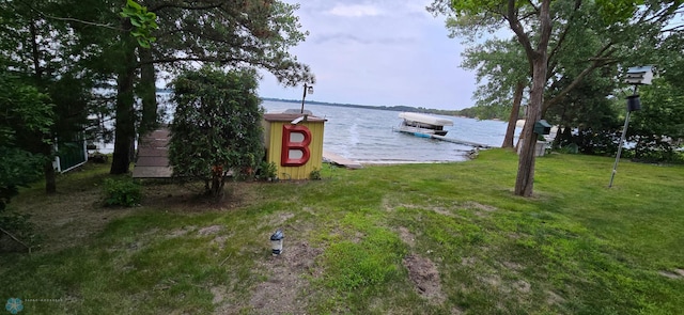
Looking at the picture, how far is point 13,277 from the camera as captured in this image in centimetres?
249

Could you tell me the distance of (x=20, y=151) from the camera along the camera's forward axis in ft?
9.23

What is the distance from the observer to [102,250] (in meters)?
3.05

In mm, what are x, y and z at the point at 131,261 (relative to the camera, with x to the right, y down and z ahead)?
(-2025, 1000, 2881)

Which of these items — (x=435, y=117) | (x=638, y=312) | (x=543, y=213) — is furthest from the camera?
(x=435, y=117)

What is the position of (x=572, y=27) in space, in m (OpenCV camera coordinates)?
(4.38, -2.48, 5.68)

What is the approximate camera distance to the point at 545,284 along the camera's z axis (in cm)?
286

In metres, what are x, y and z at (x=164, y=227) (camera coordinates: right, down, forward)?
(-2.21, 0.87, 3.70)

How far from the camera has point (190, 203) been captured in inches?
186

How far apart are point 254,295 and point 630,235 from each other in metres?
5.14

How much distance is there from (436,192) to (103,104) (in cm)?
626

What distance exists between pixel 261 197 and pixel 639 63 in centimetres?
729

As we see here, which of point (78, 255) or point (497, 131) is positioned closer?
point (78, 255)

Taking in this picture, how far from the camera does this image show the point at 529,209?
5.22 metres

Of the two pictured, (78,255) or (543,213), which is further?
(543,213)

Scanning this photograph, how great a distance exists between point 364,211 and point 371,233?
2.82 feet

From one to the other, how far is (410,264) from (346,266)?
27.0 inches

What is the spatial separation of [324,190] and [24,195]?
196 inches

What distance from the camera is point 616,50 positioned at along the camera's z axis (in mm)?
5863

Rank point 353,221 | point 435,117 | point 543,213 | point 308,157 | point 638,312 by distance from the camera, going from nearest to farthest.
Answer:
point 638,312 → point 353,221 → point 543,213 → point 308,157 → point 435,117

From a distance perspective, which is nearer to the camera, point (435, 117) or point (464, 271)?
point (464, 271)

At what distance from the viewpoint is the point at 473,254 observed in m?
3.36

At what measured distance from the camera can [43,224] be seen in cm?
365
